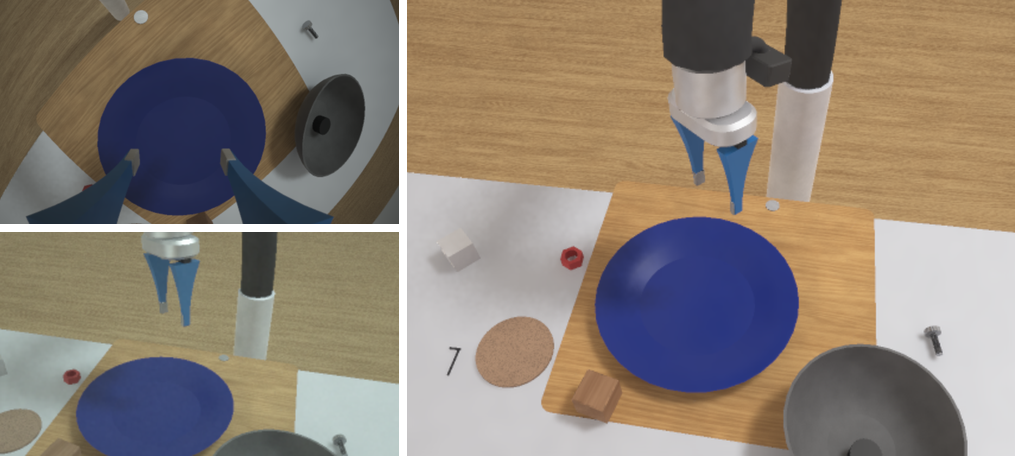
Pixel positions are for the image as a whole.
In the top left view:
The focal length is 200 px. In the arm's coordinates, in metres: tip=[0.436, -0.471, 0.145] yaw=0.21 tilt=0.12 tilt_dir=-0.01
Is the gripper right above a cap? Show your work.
Cap: at (321, 124)
Where the gripper would land: (167, 111)
Gap right in the picture ≈ 0.268 m
Gap up in the picture ≈ -0.033 m
Picture right, in the arm's axes = (cos(yaw), sin(yaw)) = (cos(0.21), sin(0.21)) = (0.978, 0.208)
Picture up, in the arm's axes = (-sin(yaw), cos(yaw)) = (-0.208, 0.978)
Move = gap right * picture right + gap up * picture up = 0.268 * (0.978, 0.208) + (-0.033) * (-0.208, 0.978) = (0.269, 0.023) m
Goal = tip + move = (0.436, -0.471) + (0.269, 0.023) = (0.705, -0.448) m
Distance to move = sqrt(0.269^2 + 0.023^2) = 0.270 m
Lined up (within 0.02 m)? 0.270 >= 0.02, so no
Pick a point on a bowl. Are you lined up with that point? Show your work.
Bowl: at (343, 127)
Where the gripper would land: (167, 111)
Gap right in the picture ≈ 0.338 m
Gap up in the picture ≈ -0.044 m
Picture right, in the arm's axes = (cos(yaw), sin(yaw)) = (cos(0.21), sin(0.21)) = (0.978, 0.208)
Picture up, in the arm's axes = (-sin(yaw), cos(yaw)) = (-0.208, 0.978)
Move = gap right * picture right + gap up * picture up = 0.338 * (0.978, 0.208) + (-0.044) * (-0.208, 0.978) = (0.340, 0.027) m
Goal = tip + move = (0.436, -0.471) + (0.340, 0.027) = (0.776, -0.444) m
Distance to move = sqrt(0.340^2 + 0.027^2) = 0.341 m
Lined up (within 0.02 m)? 0.341 >= 0.02, so no
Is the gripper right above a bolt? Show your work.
Bolt: at (307, 26)
Where the gripper would land: (167, 111)
Gap right in the picture ≈ 0.228 m
Gap up in the picture ≈ 0.133 m
Picture right, in the arm's axes = (cos(yaw), sin(yaw)) = (cos(0.21), sin(0.21)) = (0.978, 0.208)
Picture up, in the arm's axes = (-sin(yaw), cos(yaw)) = (-0.208, 0.978)
Move = gap right * picture right + gap up * picture up = 0.228 * (0.978, 0.208) + 0.133 * (-0.208, 0.978) = (0.195, 0.177) m
Goal = tip + move = (0.436, -0.471) + (0.195, 0.177) = (0.631, -0.294) m
Distance to move = sqrt(0.195^2 + 0.177^2) = 0.263 m
Lined up (within 0.02 m)? 0.263 >= 0.02, so no
